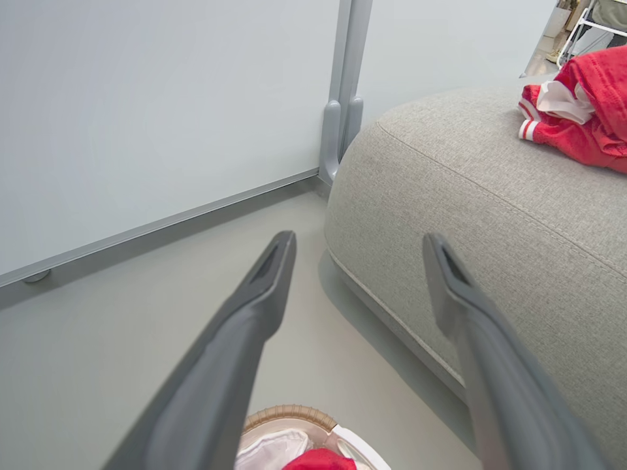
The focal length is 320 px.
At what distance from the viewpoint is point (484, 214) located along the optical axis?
29.1 cm

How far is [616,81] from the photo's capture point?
249mm

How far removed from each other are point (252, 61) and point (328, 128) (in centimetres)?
21.9

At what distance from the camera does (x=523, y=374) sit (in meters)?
0.058

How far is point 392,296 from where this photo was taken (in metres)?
0.411

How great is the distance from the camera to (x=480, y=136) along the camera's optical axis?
33.3 centimetres

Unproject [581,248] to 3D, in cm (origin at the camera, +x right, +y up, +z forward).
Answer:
(22.8, -1.2, 24.5)

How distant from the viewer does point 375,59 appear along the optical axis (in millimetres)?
653

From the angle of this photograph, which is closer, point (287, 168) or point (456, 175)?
point (456, 175)

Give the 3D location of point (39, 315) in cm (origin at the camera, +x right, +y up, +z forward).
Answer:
(-40.9, -12.1, 51.2)

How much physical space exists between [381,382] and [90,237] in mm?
492

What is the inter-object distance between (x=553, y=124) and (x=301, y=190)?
1.873ft

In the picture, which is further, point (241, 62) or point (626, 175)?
point (241, 62)

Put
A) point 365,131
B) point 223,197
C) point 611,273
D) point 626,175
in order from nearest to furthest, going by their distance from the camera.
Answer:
point 611,273 < point 626,175 < point 365,131 < point 223,197

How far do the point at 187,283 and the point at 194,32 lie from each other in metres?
0.388

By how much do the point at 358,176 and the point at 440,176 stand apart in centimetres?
10.9

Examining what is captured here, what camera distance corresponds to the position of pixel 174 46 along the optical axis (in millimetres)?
426

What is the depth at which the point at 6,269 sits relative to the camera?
467 millimetres

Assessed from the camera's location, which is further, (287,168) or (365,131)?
(287,168)

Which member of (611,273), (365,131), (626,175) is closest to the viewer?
(611,273)

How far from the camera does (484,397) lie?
6.2cm

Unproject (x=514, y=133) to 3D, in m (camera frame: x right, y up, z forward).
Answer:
(0.228, 0.115, 0.333)

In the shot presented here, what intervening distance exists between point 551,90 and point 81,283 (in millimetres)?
719
